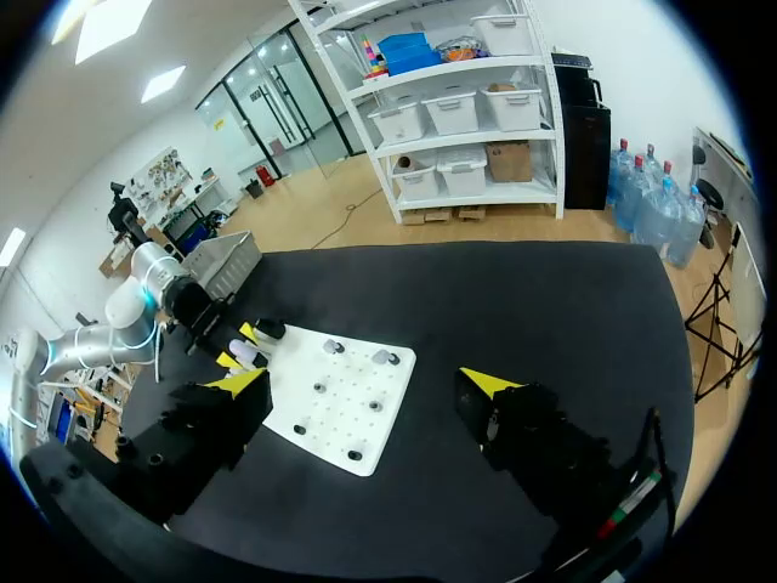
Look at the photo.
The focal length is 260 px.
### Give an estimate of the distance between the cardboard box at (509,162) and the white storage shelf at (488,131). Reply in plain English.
A straight line from the cardboard box at (509,162) to the white storage shelf at (488,131) would be 31.8 cm long.

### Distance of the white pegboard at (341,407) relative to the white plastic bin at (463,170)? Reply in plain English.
As the crow flies, the white plastic bin at (463,170) to the white pegboard at (341,407) is 145.3 cm.

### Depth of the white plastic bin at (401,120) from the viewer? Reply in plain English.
The depth at the white plastic bin at (401,120) is 124.5 cm.

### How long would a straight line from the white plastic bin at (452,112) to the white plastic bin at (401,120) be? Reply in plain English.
Taking depth into account, the white plastic bin at (452,112) and the white plastic bin at (401,120) are 30.1 cm apart.

